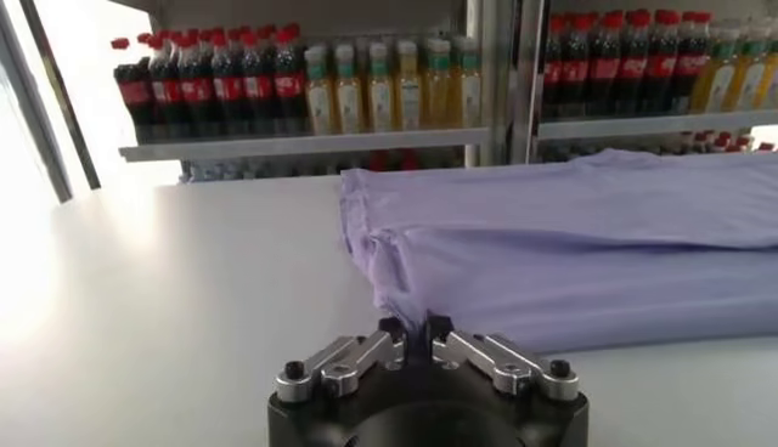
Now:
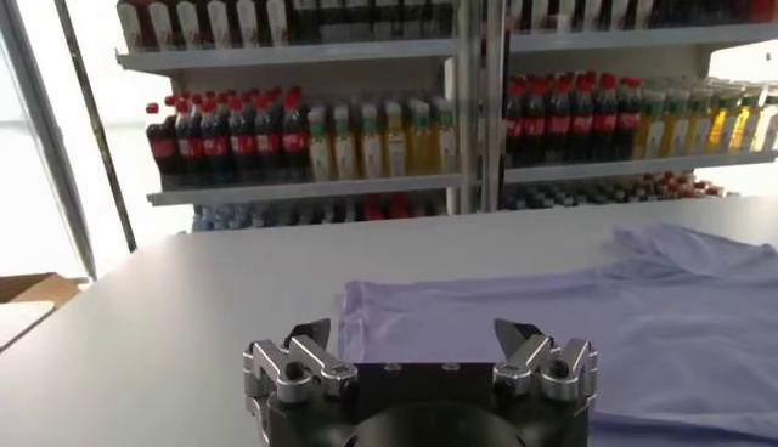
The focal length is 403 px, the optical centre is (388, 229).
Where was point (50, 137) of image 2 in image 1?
[24, 88]
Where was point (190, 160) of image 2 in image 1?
[167, 107]
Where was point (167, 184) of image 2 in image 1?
[142, 136]
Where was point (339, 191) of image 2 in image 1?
[343, 146]
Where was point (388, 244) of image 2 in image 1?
[402, 203]
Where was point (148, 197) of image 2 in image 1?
[121, 151]
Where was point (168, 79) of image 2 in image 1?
[146, 14]
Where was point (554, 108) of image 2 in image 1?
[601, 48]
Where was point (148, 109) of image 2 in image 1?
[115, 44]
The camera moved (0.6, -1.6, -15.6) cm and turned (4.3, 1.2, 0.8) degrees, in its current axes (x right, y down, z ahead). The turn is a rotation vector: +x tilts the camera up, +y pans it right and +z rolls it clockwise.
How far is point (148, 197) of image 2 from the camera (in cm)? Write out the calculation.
Match in image 1: (121, 151)
Lens distortion: small
With the camera's turn undone = (121, 151) rotated by (-4.3, -1.2, -0.8) degrees = (111, 185)
Disparity in x = 111 − 148 = -37 px
Pixels from centre = 111 − 388 = -277 px
Depth = (focal length × move right − pixels from centre × move ahead) ÷ disparity = (403 × 0.6 − (-277) × (-15.6)) ÷ (-37) = (241.8 − 4321.2) ÷ (-37) = -4079.4 ÷ (-37) = 110.3 cm
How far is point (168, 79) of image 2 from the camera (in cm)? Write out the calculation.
Match in image 1: (146, 14)
Lens distortion: small
With the camera's turn undone = (146, 14) rotated by (-4.3, -1.2, -0.8) degrees = (141, 52)
Disparity in x = 141 − 168 = -27 px
Pixels from centre = 141 − 388 = -247 px
Depth = (focal length × move right − pixels from centre × move ahead) ÷ disparity = (403 × 0.6 − (-247) × (-15.6)) ÷ (-27) = (241.8 − 3853.2) ÷ (-27) = -3611.4 ÷ (-27) = 133.8 cm
